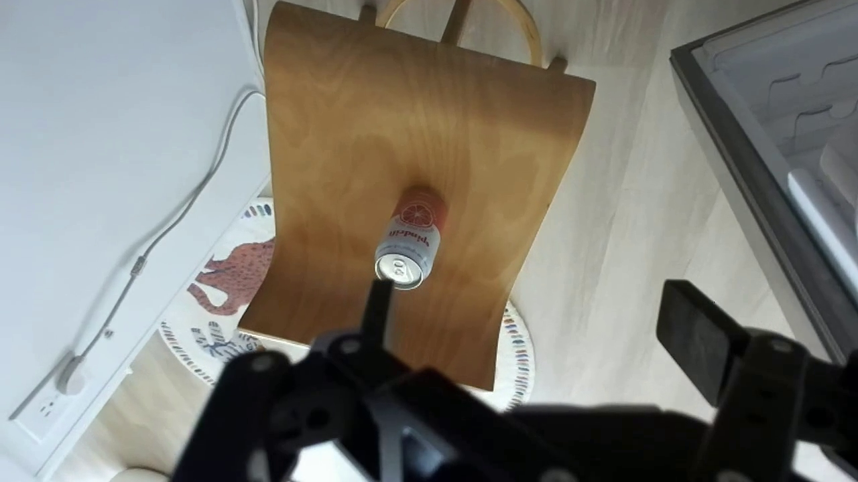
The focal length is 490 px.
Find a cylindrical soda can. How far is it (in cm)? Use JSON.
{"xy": [406, 250], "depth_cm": 53.6}
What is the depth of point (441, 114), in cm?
54.6
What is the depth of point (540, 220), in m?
0.607
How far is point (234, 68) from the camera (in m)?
1.071
